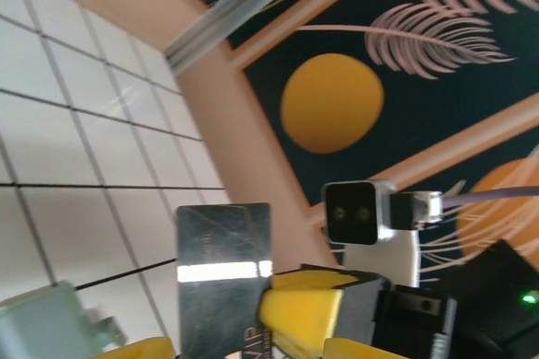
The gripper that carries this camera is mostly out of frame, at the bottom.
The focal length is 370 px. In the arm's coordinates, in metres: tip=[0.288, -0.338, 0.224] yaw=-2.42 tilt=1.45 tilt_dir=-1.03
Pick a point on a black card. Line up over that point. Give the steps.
Black card: pixel (224, 264)
Spot straight below the gripper: below the picture
Error right in the picture ≈ 0.020 m
Error up in the picture ≈ 0.062 m
Picture right, in the arm's axes = (cos(yaw), sin(yaw)) = (cos(-2.42), sin(-2.42)) = (-0.751, -0.661)
Picture up, in the arm's axes = (-sin(yaw), cos(yaw)) = (0.661, -0.751)
Move = error right × picture right + error up × picture up = 0.020 × (-0.751, -0.661) + 0.062 × (0.661, -0.751) = (0.026, -0.060) m
Target = tip + move = (0.288, -0.338) + (0.026, -0.060) = (0.314, -0.398) m
Length of the move = √(0.026² + (-0.060)²) = 0.065 m
Lined up to begin with (within 0.02 m)? 0.065 ≥ 0.02, so no
